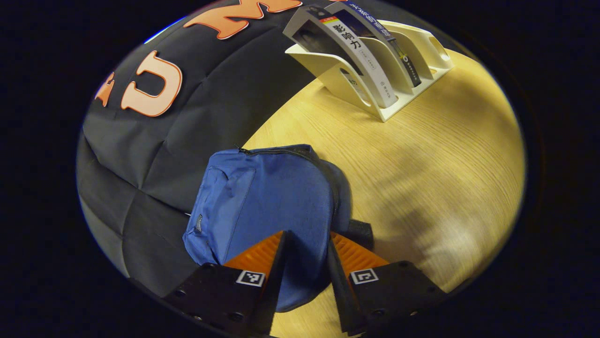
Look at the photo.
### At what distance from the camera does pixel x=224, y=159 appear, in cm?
about 34.8 centimetres

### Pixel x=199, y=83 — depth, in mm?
about 357 millimetres

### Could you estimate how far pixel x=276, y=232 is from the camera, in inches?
about 6.2 inches

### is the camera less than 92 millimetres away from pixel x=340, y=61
no

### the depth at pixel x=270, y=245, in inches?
about 4.4 inches

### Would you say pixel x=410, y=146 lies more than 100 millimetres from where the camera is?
yes

